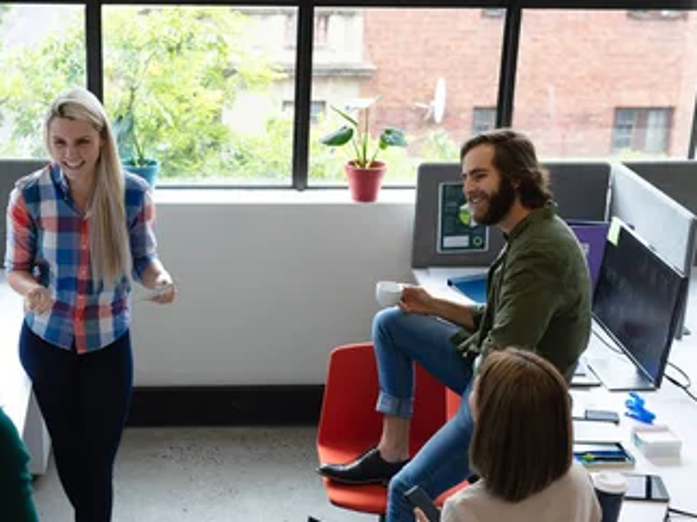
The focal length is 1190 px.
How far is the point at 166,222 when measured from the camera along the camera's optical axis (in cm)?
450

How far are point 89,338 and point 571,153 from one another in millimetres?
2365

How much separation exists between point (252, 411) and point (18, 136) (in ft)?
4.70

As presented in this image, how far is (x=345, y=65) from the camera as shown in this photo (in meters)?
4.66

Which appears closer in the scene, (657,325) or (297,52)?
(657,325)

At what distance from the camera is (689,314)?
409cm

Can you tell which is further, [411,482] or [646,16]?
[646,16]

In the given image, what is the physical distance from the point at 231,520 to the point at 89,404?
36.2 inches

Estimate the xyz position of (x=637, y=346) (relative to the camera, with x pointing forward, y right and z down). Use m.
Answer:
(3.53, 0.84, 0.25)

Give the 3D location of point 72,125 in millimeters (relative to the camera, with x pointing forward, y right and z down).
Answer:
(3091, -726, -357)

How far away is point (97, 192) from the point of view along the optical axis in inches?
125

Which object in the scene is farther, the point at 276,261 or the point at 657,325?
the point at 276,261

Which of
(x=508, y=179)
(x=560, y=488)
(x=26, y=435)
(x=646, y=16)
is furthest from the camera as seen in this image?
(x=646, y=16)

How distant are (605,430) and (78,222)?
152 centimetres

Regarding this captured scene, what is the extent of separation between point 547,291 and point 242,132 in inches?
78.0

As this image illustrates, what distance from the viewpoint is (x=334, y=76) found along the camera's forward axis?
4659mm

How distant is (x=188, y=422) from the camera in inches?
187

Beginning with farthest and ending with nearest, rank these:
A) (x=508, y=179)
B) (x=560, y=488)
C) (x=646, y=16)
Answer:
(x=646, y=16)
(x=508, y=179)
(x=560, y=488)

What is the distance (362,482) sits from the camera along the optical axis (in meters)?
3.42

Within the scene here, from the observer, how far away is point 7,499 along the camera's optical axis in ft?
6.38

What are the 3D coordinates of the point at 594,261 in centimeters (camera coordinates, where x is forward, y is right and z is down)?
(409, 82, 0)

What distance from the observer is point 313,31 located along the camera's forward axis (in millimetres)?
4597

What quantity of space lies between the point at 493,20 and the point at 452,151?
0.52 meters
